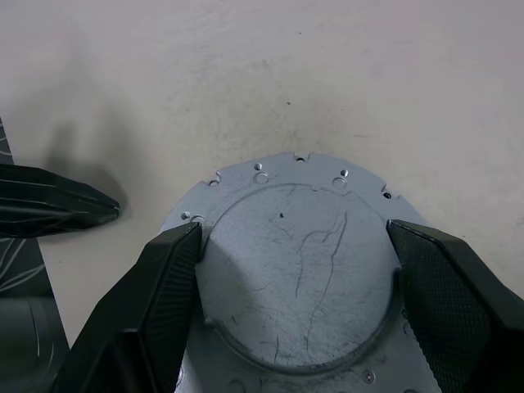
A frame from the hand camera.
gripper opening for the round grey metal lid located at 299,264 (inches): 2.8
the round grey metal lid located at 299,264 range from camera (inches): 3.6
